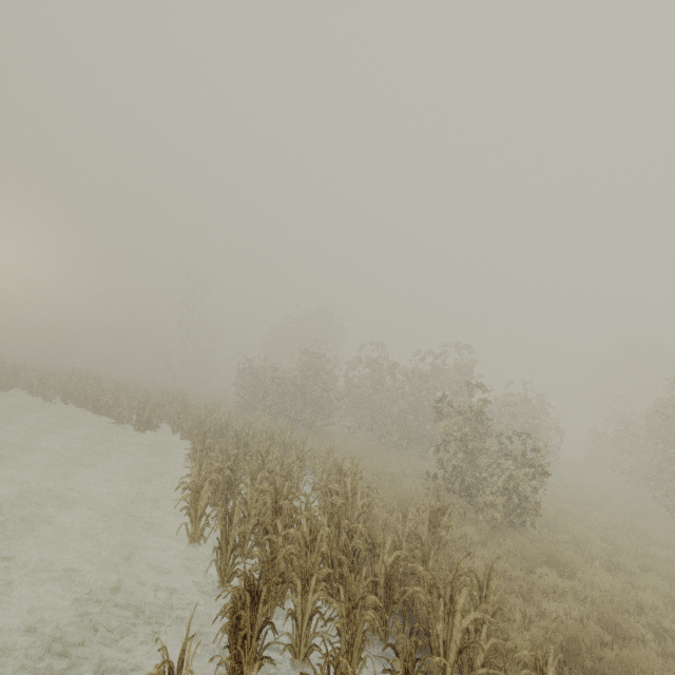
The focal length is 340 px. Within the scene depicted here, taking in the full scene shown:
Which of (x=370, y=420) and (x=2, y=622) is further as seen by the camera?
(x=370, y=420)

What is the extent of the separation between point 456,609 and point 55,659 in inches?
217

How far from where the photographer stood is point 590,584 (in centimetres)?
735

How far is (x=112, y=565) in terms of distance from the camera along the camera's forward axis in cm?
684

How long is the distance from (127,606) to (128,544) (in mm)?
2284

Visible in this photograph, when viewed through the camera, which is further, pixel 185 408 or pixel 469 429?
pixel 185 408

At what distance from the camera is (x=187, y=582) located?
21.3 feet

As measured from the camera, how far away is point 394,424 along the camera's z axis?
19.9 m

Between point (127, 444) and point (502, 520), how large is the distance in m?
16.0

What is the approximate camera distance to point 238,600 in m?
4.83

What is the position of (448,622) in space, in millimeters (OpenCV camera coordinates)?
(1363, 3494, 4133)

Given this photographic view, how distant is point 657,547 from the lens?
9.95 metres

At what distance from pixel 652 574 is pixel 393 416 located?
12065 mm

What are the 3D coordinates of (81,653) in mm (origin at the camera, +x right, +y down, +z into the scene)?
(-3608, 4457, 4762)

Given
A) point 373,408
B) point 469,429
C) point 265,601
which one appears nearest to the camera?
point 265,601

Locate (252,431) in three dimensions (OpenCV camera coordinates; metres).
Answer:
(-3.62, 4.02, 14.38)

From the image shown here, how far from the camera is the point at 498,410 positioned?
66.6 ft

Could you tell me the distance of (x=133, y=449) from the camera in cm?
1528

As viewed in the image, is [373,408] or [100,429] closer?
[100,429]

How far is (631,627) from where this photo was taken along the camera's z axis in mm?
5887

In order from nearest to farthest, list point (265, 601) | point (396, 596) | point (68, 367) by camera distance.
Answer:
1. point (265, 601)
2. point (396, 596)
3. point (68, 367)
